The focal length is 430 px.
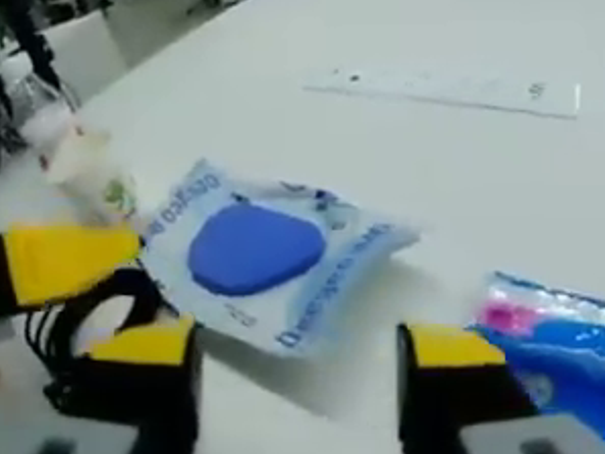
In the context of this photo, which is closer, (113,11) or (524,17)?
(524,17)

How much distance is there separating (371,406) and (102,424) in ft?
0.545

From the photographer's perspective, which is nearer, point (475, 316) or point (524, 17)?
point (475, 316)

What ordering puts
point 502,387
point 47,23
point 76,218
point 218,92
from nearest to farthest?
point 502,387
point 76,218
point 218,92
point 47,23

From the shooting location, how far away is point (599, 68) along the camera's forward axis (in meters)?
0.327

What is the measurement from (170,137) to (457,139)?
326mm

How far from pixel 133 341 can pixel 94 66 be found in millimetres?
2170

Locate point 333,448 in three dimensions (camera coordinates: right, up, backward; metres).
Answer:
(0.015, -0.113, -0.194)

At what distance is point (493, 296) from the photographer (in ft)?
0.726

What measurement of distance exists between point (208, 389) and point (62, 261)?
137mm

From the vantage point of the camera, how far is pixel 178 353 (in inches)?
3.51

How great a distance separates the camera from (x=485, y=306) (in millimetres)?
219

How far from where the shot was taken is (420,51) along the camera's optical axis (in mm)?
452

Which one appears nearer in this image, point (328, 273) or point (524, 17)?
point (328, 273)

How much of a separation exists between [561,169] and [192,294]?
26.9 cm

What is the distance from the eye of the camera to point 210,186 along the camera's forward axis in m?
0.356

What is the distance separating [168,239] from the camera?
325mm

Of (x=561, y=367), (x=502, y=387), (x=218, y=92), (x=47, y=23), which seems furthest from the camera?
(x=47, y=23)

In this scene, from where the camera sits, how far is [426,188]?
0.987 feet

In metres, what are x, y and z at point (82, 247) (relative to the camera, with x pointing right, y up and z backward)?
(-0.076, -0.010, -0.136)

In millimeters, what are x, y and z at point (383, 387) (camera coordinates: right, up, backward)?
(42, -86, -210)

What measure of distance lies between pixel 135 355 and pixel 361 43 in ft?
1.702

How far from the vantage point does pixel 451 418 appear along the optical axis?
0.080 m
